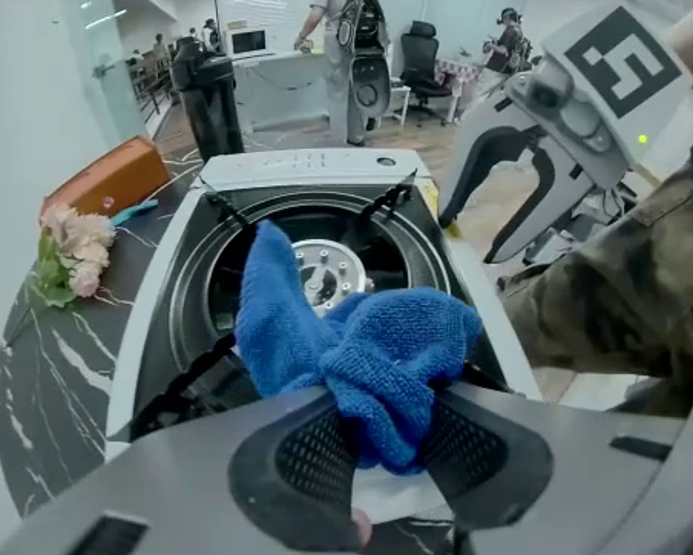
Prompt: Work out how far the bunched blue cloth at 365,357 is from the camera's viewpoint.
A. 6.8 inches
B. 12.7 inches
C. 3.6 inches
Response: C.

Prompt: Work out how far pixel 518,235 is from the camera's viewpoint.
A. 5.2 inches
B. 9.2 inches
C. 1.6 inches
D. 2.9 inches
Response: A.

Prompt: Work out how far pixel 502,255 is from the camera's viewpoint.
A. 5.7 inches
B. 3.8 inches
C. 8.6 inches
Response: A.

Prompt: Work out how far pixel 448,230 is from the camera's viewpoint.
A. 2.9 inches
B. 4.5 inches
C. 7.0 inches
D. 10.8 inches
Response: C.

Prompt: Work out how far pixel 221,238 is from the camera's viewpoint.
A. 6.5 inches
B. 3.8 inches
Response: A.

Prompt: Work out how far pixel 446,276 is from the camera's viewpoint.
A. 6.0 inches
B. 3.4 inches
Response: A.

